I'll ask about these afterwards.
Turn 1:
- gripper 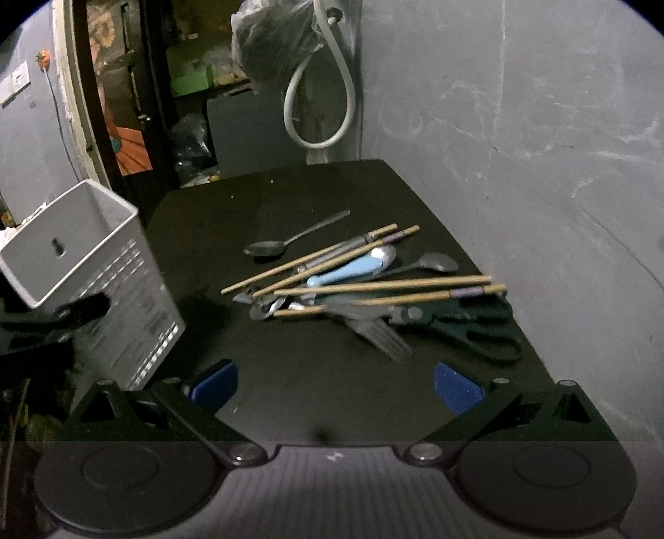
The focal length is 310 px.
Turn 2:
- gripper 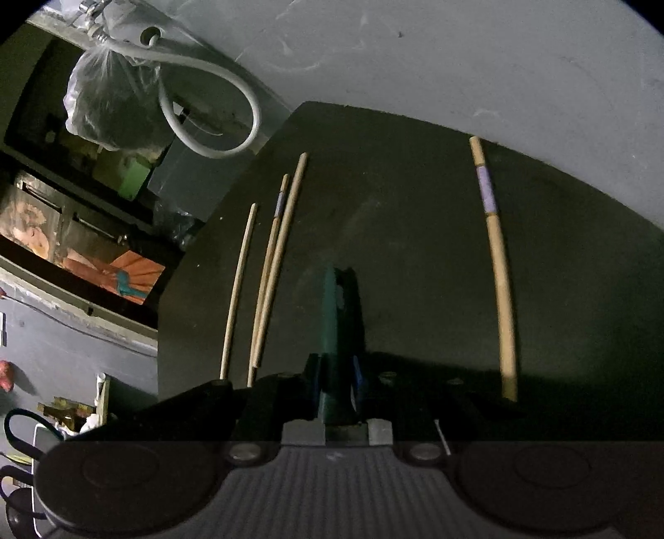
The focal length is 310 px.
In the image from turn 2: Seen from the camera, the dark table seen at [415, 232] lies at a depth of 184 mm.
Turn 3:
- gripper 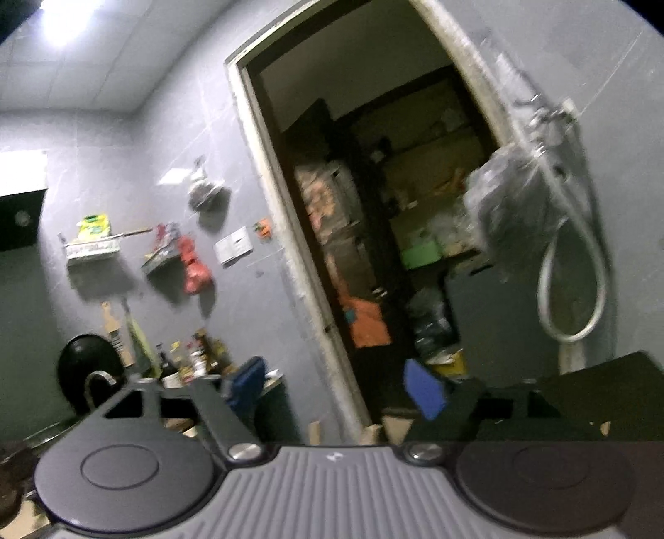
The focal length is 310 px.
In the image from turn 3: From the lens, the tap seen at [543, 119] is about 425 mm away.
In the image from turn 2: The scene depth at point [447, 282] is 157 mm.
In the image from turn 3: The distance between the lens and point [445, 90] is 1681 mm.
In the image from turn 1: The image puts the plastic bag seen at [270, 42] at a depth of 520 mm.
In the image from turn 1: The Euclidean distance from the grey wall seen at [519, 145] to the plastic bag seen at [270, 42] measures 604 mm.
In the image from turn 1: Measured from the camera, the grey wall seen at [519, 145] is 239 mm away.
